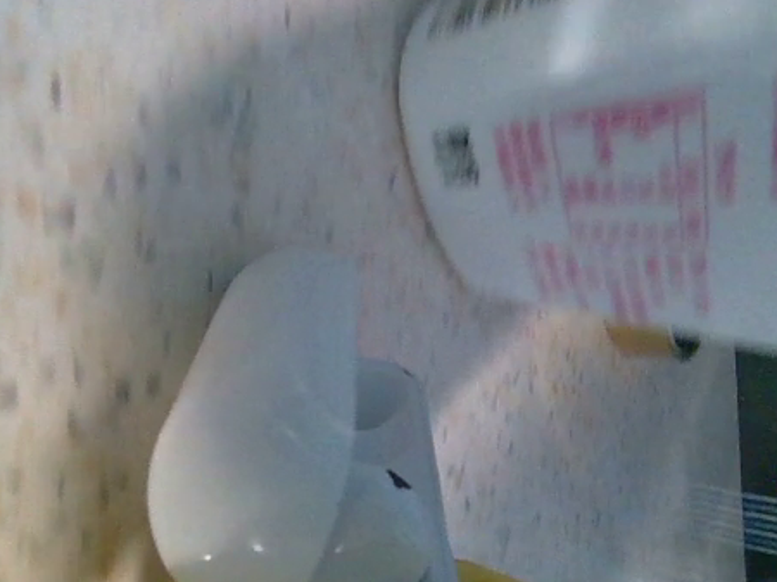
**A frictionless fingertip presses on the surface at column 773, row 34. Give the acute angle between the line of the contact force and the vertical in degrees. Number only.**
82

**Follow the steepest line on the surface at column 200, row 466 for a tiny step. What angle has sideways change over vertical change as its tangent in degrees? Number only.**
23

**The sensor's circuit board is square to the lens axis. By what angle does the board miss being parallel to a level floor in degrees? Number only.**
56

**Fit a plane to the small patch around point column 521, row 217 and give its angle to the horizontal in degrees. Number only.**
85

